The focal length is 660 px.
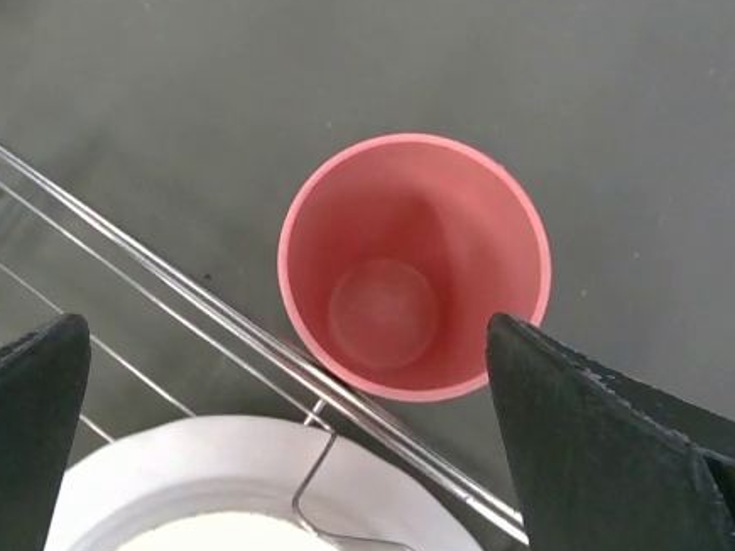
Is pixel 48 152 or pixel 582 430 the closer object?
pixel 582 430

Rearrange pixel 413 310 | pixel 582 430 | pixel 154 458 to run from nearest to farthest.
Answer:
pixel 582 430, pixel 154 458, pixel 413 310

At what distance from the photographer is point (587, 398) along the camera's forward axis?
0.10m

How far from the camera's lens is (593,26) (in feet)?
0.99

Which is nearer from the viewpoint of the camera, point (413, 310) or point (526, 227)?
point (526, 227)

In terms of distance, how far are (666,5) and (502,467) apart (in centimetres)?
21.7

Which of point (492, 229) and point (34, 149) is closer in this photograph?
point (492, 229)

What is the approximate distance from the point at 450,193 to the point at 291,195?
10.2 centimetres

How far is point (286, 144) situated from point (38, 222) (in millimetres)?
128

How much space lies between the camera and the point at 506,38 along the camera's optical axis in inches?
11.99

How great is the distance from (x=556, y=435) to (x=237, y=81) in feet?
0.81

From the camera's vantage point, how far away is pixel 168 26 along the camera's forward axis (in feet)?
1.02

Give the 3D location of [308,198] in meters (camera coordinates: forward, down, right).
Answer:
(0.199, -0.023, -0.018)

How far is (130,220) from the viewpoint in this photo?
30.6 centimetres

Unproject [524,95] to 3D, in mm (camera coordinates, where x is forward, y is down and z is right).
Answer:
(302, -81, 71)

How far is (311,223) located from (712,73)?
7.98 inches

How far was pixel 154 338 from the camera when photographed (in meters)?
0.30

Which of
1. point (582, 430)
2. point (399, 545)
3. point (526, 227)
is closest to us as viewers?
point (582, 430)

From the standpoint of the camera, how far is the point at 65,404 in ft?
0.42

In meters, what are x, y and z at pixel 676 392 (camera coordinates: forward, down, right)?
(0.291, 0.049, 0.128)

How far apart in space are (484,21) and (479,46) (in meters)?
0.01

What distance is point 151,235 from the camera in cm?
30.5

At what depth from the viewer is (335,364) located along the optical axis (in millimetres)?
188
